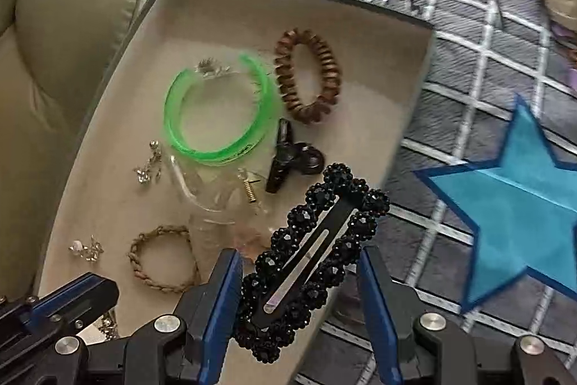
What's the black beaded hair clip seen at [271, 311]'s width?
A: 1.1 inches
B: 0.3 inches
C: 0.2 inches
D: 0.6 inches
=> A
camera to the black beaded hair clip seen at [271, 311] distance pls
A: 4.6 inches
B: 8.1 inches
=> A
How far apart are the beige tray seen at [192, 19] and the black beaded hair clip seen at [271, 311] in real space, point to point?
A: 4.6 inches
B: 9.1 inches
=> B
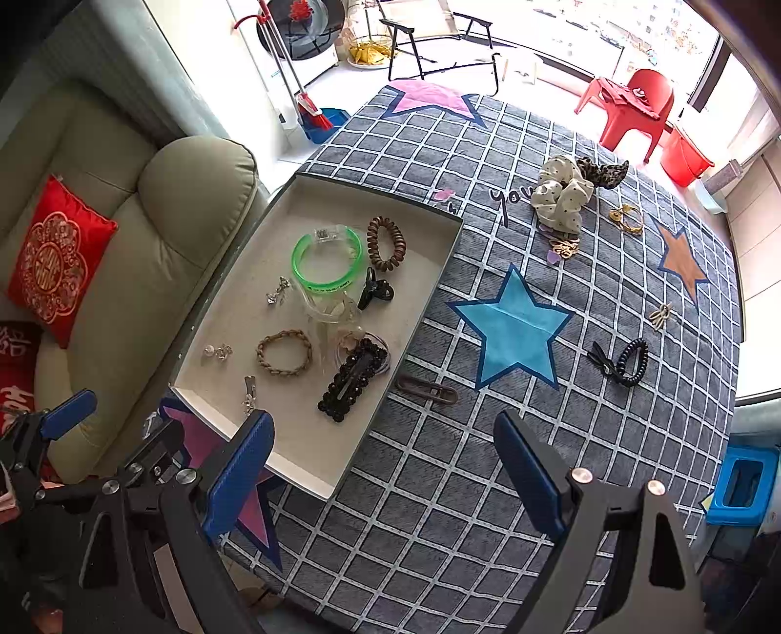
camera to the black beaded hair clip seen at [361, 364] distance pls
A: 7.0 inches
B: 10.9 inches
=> B
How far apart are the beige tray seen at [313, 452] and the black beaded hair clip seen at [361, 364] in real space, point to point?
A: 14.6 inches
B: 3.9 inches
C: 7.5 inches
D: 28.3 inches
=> B
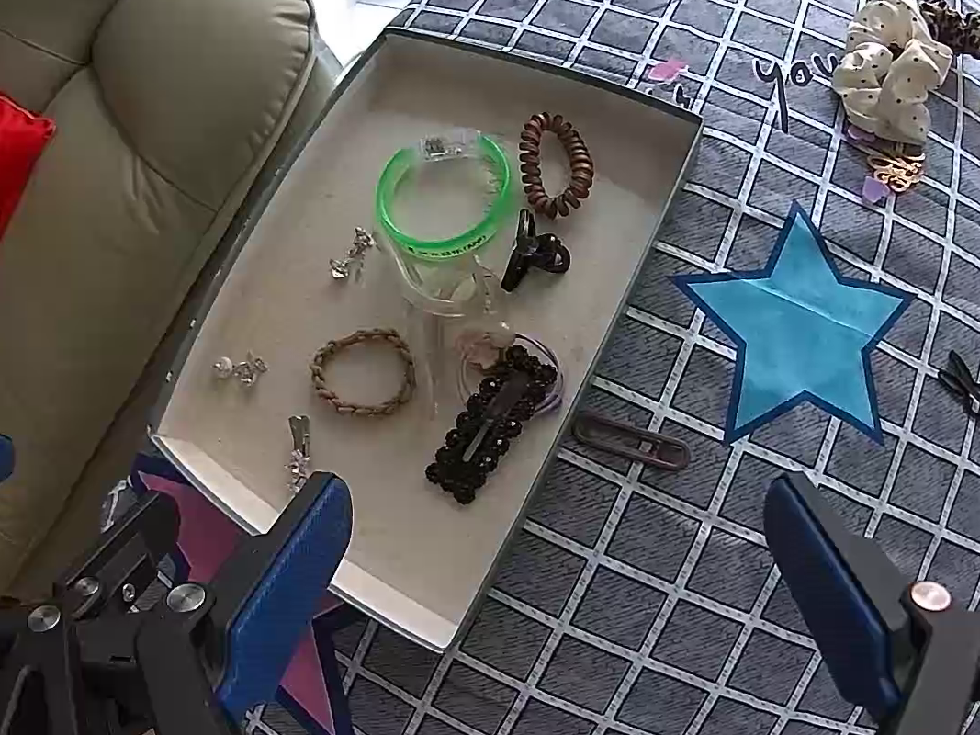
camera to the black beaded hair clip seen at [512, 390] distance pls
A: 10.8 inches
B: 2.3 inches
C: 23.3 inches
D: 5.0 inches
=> A
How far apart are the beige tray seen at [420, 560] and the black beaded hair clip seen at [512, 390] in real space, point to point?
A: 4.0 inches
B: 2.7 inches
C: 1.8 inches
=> A
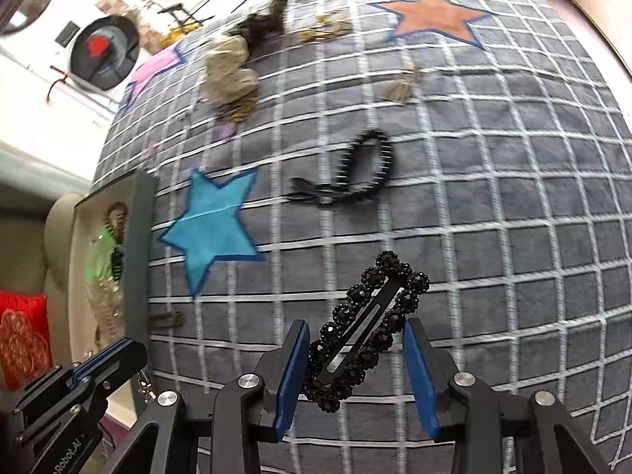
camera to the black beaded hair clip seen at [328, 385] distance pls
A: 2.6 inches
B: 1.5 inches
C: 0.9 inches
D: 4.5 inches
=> D
